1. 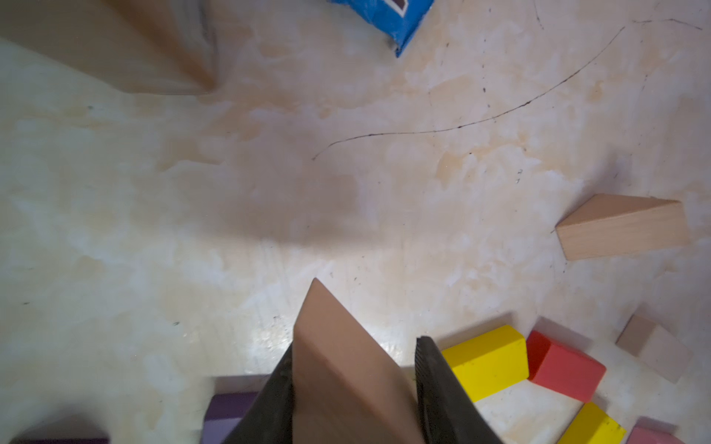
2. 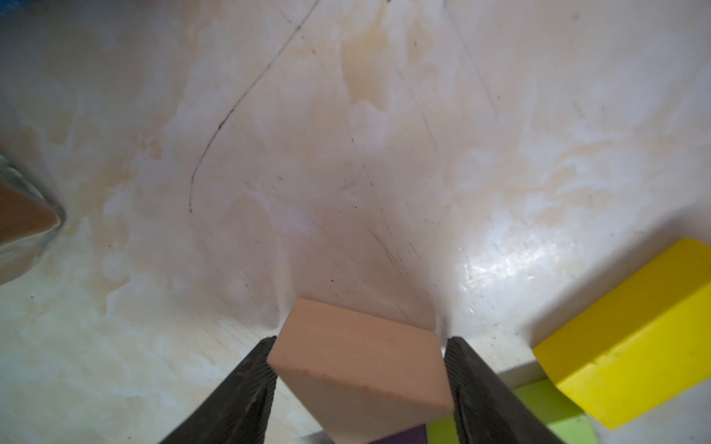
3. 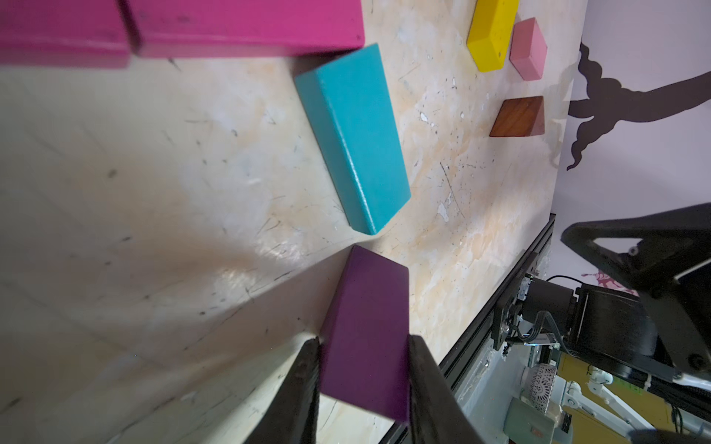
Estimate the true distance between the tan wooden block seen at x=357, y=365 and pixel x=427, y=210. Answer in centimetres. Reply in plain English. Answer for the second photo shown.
Best guess: 5cm.

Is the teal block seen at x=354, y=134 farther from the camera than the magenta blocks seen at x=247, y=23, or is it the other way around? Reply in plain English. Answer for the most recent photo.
I think the teal block.

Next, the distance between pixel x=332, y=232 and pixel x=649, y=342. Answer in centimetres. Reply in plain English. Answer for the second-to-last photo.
It's about 10cm.

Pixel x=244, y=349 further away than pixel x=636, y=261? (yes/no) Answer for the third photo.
no

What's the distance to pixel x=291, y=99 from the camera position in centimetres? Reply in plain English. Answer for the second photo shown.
The depth is 8cm.

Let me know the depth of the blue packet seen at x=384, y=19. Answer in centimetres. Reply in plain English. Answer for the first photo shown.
I'd say 12cm.

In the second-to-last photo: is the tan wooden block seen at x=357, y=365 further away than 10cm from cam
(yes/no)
no

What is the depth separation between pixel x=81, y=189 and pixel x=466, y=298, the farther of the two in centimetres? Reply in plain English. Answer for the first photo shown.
5cm, approximately.

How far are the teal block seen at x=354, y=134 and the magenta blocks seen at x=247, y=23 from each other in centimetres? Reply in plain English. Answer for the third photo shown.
Around 4cm, point to point.

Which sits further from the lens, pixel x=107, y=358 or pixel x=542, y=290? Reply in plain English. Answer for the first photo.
Probably pixel x=542, y=290.

